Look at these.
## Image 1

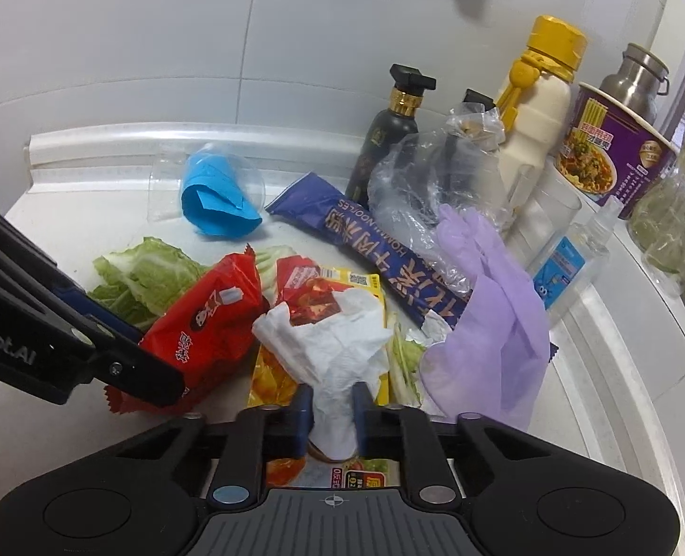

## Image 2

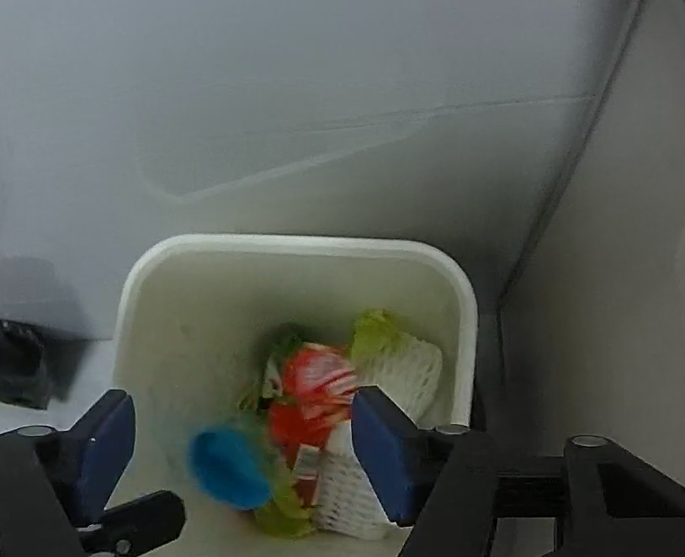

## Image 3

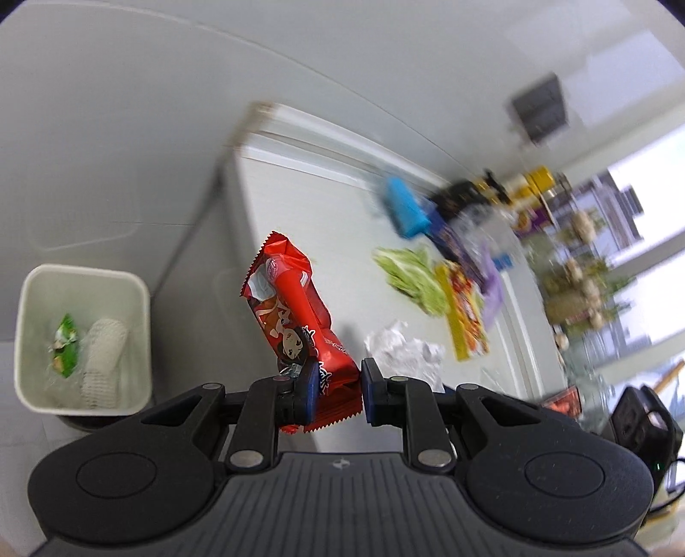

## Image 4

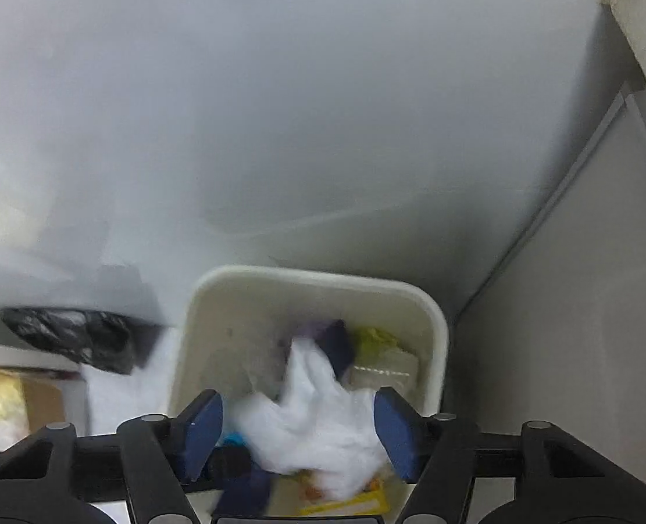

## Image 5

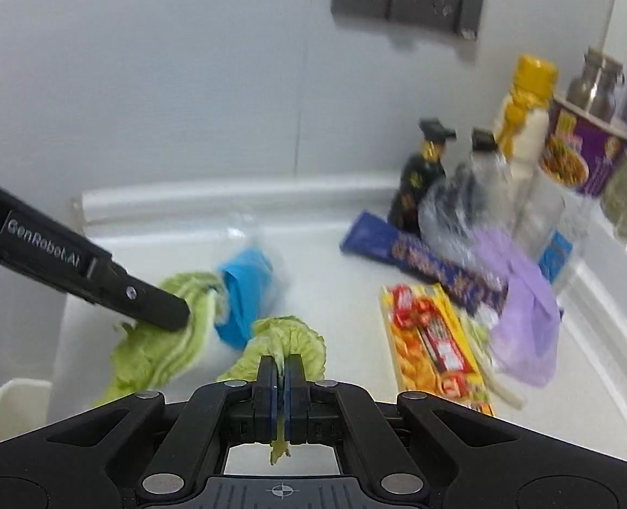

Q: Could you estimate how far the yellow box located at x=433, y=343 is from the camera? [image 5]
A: 34.3cm
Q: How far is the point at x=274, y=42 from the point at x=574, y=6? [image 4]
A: 15.1cm
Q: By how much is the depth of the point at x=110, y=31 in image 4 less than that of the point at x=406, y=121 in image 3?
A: 16.2cm
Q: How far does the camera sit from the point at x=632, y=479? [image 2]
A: 8.3cm
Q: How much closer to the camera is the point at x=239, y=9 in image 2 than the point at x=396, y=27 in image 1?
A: 5.3cm
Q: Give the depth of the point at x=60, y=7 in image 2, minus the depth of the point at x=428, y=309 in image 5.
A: -16.1cm
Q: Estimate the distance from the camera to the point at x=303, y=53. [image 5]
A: 37.6cm
